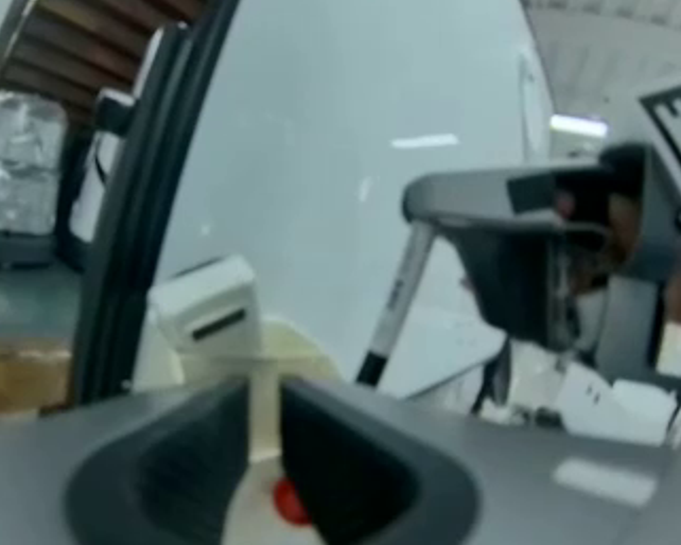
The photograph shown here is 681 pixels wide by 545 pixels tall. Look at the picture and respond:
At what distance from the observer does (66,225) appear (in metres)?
1.652

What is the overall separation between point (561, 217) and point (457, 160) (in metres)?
0.328

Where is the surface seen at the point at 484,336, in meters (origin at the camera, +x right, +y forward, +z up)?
(0.372, 0.831, -0.168)

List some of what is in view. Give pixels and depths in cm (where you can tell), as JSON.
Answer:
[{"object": "white eraser box", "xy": [202, 304], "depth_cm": 14.8}, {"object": "red cap", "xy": [293, 501]}]

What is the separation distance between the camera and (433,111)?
0.360 m

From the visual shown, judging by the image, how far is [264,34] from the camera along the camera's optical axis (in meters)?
0.176

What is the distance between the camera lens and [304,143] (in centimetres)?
22.9

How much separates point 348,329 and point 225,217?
0.195m

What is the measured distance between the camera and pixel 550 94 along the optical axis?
37.80 inches

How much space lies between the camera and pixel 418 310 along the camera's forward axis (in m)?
0.463

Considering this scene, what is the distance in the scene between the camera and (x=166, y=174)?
0.514 ft

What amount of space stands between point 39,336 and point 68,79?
212.8 cm

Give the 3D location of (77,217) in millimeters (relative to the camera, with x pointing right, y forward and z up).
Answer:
(-1698, 1613, 311)

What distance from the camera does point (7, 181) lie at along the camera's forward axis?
1198 millimetres

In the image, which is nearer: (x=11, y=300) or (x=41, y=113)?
(x=11, y=300)

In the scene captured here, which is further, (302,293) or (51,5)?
(51,5)

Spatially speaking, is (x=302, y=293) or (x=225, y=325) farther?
(x=302, y=293)

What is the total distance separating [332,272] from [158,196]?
175 mm
